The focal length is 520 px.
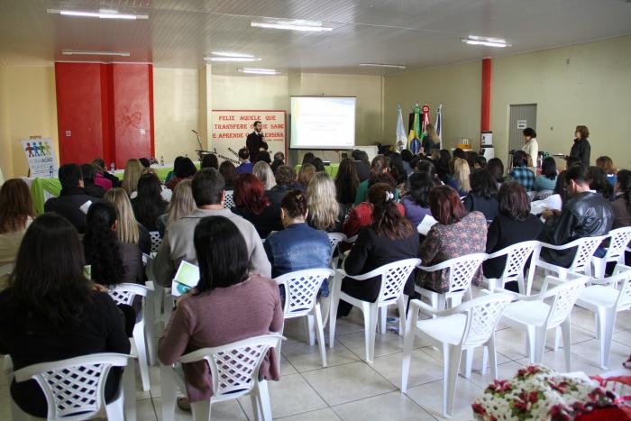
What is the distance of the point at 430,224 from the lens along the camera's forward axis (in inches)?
161

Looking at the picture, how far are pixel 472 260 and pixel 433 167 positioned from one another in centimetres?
263

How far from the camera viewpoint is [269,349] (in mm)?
2318

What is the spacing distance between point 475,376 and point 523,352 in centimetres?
58

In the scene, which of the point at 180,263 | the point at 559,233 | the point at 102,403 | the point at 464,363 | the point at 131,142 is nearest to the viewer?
the point at 102,403

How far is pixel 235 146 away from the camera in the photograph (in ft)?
47.9

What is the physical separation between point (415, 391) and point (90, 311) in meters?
2.01

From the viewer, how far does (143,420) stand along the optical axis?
2.85 metres

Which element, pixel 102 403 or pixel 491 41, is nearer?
pixel 102 403

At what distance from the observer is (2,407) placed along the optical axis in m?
3.00

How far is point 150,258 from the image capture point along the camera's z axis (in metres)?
3.59

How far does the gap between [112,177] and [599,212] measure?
225 inches

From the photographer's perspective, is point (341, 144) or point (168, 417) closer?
point (168, 417)

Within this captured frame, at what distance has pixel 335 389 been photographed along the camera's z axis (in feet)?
10.5

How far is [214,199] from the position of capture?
315 cm

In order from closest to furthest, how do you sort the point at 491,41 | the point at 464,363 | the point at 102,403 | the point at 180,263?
1. the point at 102,403
2. the point at 180,263
3. the point at 464,363
4. the point at 491,41

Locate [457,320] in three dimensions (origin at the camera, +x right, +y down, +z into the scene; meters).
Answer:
(0.86, 0.66, 3.16)

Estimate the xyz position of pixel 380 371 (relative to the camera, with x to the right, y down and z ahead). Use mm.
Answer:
(431, 1065, 3451)

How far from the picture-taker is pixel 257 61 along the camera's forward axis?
1185cm

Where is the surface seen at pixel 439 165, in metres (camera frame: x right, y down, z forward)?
(1.71, -0.62, 7.23)

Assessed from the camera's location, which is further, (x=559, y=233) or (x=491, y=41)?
(x=491, y=41)

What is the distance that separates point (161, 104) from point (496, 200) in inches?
413

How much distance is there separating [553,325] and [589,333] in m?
1.24
